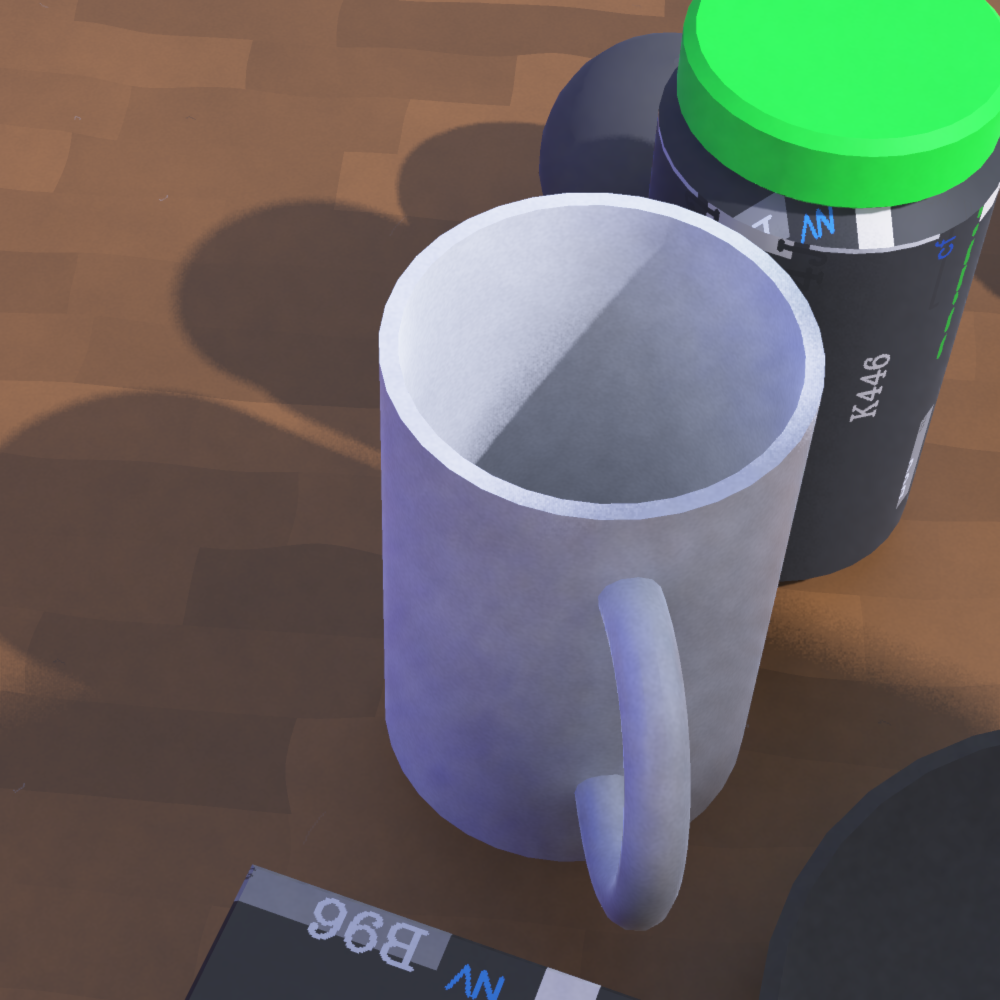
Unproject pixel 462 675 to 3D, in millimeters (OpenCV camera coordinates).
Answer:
(-6, 29, 345)

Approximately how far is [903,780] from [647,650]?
0.081m

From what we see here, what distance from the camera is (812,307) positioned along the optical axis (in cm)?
35.5

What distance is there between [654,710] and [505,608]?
3.5cm

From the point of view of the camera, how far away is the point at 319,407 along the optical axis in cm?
44.8

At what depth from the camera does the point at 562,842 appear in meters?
0.375

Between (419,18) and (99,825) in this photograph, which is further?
(419,18)

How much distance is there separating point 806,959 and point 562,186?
0.583 ft

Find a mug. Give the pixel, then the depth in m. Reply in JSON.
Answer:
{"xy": [536, 587], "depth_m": 0.317}

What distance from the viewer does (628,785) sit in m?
0.305

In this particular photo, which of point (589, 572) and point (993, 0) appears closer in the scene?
point (589, 572)

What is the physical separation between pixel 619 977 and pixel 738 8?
6.64 inches

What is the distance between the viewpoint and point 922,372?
37.8 centimetres

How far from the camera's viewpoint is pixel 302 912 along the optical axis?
30.1cm

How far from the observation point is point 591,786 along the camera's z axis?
0.357 metres

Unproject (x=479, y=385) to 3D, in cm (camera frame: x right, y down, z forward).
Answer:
(-0.4, -2.0, 37.0)

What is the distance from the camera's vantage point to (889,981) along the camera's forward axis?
0.358m

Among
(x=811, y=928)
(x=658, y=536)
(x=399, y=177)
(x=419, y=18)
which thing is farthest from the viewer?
(x=419, y=18)
